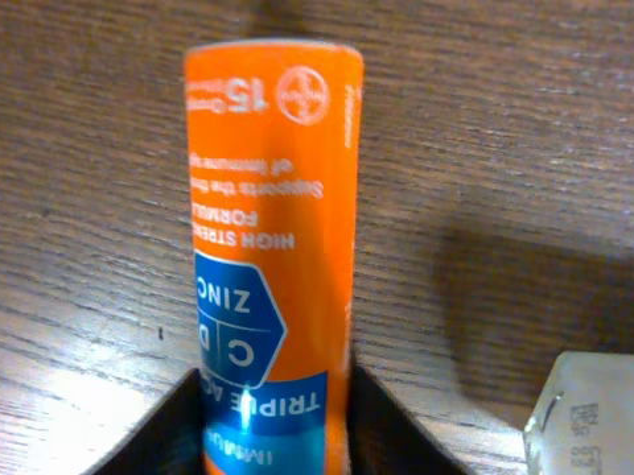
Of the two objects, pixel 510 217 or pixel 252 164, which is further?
pixel 510 217

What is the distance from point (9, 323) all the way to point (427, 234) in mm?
106

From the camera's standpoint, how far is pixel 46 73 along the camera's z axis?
87 mm

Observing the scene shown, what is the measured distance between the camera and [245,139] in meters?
0.062

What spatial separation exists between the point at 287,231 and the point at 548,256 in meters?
0.058

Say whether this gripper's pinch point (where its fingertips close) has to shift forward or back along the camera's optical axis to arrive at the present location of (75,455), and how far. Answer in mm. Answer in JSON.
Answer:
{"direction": "forward", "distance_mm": 21}

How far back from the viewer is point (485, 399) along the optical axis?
101mm

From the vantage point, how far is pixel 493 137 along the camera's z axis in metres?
0.085

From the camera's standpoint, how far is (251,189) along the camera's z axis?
63 millimetres

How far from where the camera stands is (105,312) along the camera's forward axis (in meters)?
0.102

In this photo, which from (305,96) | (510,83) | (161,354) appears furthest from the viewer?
(161,354)

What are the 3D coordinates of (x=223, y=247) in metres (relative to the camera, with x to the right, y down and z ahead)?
(-0.015, 0.002, 0.066)

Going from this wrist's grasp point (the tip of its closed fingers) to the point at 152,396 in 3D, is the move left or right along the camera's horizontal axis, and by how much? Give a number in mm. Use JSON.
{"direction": "left", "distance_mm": 34}

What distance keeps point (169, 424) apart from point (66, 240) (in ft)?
0.183

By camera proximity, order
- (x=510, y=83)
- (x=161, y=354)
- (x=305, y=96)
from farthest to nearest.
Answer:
(x=161, y=354)
(x=510, y=83)
(x=305, y=96)

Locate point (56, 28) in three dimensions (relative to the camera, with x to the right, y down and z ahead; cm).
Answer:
(-5.4, -4.4, 8.5)

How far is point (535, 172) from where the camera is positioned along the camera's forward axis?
8.7 centimetres

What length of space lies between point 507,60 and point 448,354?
62mm

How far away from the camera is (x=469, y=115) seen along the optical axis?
84 millimetres

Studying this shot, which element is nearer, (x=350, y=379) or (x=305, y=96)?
(x=305, y=96)

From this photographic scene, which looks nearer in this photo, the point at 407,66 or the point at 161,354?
the point at 407,66

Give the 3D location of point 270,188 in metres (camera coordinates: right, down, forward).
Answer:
(-0.007, -0.007, 0.063)

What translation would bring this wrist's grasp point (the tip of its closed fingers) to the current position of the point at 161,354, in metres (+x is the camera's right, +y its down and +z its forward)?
(-0.030, -0.005, 0.009)

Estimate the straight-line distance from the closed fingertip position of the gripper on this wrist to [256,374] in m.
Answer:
0.029

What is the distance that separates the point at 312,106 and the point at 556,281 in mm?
65

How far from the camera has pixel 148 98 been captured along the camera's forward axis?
8.7cm
